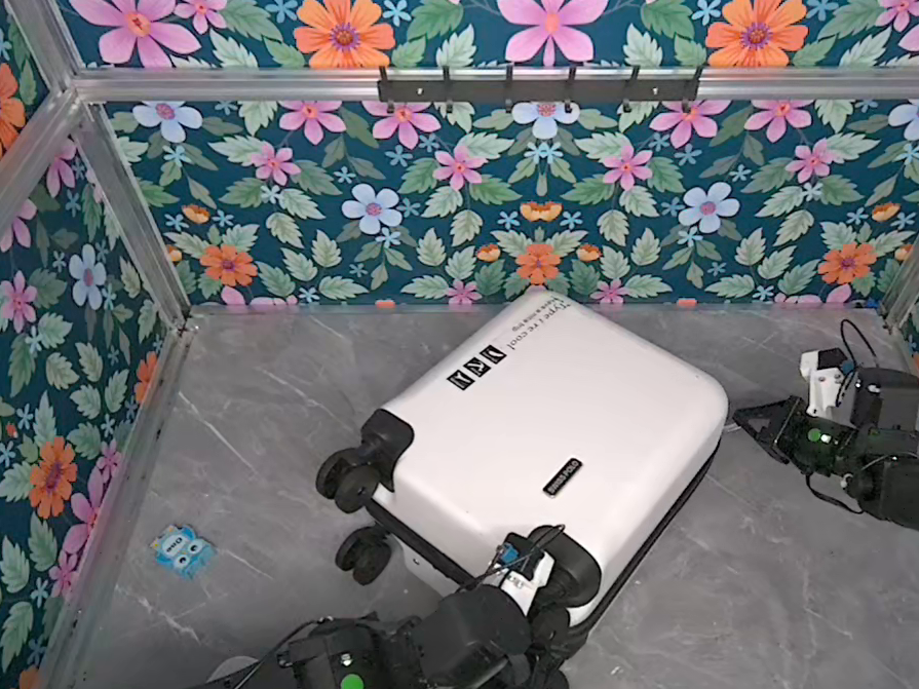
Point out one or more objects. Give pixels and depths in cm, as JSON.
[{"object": "black hook rail", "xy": [429, 85], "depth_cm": 92.9}]
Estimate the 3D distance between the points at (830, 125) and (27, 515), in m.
1.14
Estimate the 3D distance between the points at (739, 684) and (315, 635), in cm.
53.9
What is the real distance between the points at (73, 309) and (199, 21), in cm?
40.8
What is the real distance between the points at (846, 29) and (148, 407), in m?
1.10
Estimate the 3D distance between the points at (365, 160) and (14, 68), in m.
0.42
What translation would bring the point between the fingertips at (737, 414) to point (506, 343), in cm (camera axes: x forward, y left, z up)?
-7.3, 29.7, 8.7
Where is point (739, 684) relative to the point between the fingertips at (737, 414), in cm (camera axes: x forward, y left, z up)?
-10.4, 3.1, -30.4
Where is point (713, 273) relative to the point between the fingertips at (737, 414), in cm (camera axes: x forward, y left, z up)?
24.8, -3.9, 21.5
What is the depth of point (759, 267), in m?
1.21
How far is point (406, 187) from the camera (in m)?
1.09
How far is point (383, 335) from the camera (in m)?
1.19
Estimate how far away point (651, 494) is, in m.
0.79
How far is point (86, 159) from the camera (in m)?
1.00
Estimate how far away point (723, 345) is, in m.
1.19
